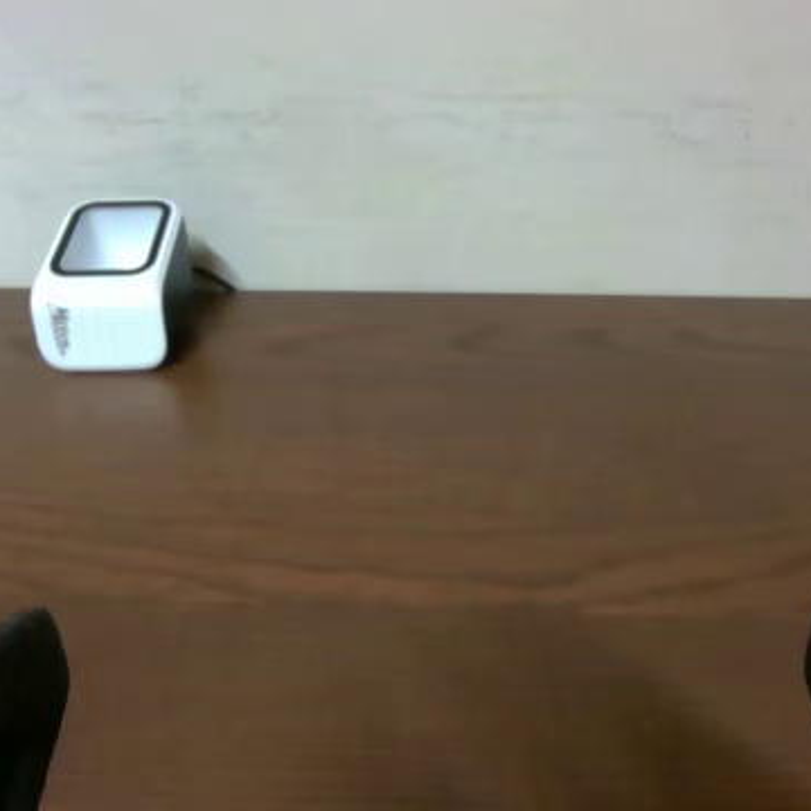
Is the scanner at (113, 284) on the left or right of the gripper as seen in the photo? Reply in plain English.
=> To center on the scanner at (113, 284), the arm must translate left.
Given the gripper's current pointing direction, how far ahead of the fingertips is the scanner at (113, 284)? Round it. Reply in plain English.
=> The forward offset of the scanner at (113, 284) from the gripper's fingertips along the gripper's pointing direction is 39 centimeters.
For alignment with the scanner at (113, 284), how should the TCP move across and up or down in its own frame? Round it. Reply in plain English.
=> Aligning the claw with the scanner at (113, 284) in the tool frame takes 20 centimeters to the left and 6 centimeters down.
